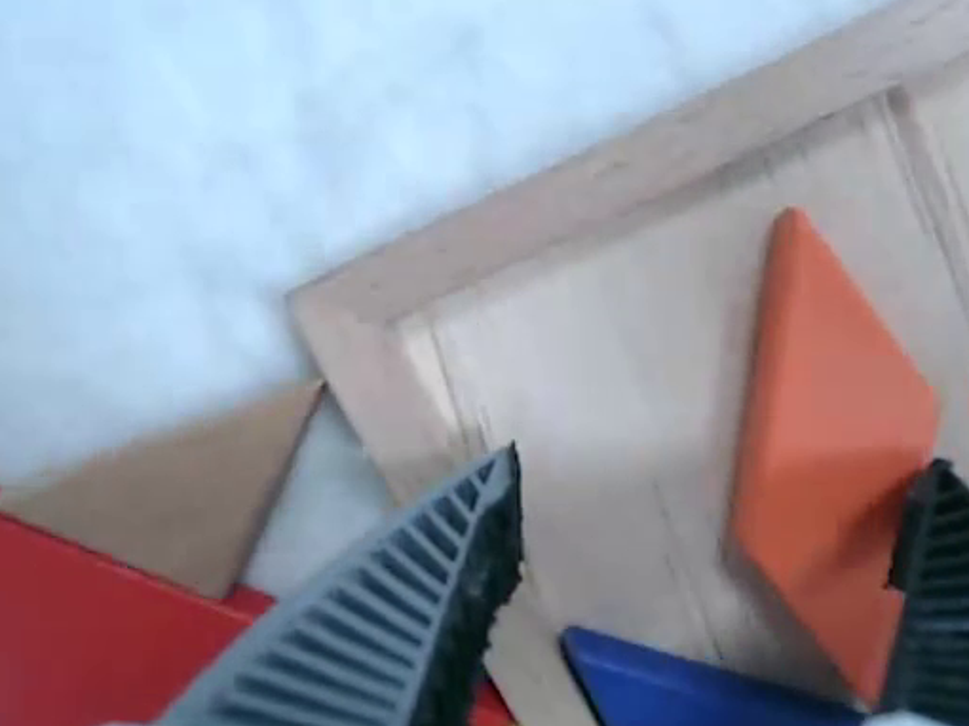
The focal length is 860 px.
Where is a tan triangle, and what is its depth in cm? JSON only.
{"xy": [171, 485], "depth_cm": 12.1}
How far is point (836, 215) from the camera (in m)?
0.125
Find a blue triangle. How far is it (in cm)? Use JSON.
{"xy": [692, 706], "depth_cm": 13.1}
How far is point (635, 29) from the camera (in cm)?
11.9
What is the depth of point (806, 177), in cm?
12.4
